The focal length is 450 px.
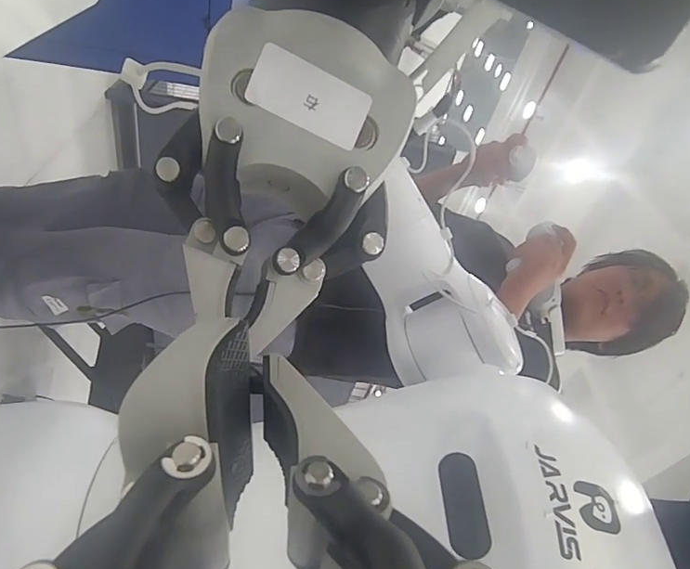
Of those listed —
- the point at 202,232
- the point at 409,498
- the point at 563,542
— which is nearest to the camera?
the point at 202,232

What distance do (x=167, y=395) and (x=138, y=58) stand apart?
0.72 meters

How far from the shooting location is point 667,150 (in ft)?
16.42

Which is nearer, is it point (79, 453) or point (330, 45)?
point (330, 45)

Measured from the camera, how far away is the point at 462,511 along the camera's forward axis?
0.28 m

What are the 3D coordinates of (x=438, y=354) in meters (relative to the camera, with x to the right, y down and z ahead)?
(0.100, 0.075, 0.495)

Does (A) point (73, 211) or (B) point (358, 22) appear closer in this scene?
(B) point (358, 22)

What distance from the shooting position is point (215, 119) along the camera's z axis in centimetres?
14.6

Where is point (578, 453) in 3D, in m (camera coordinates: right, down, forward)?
(0.158, 0.114, 0.312)

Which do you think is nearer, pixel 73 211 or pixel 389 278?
pixel 389 278

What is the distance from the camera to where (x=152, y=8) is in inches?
24.75

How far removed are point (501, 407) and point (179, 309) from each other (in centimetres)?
77.3

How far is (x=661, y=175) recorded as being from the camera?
4.99 meters

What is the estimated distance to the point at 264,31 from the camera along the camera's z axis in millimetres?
156

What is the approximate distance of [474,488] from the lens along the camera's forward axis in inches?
11.32

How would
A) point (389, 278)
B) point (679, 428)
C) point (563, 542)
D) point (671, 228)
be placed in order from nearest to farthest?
point (563, 542), point (389, 278), point (679, 428), point (671, 228)

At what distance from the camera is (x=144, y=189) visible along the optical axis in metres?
1.00

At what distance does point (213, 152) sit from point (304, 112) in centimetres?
3.4

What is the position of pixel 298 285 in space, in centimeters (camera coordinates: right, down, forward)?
(-1.7, 0.0, 16.2)

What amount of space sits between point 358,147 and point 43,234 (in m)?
0.95

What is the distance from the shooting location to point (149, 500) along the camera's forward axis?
7.3 cm

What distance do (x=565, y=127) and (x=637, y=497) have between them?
6.53 metres

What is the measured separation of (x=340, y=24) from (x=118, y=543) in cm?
16.4
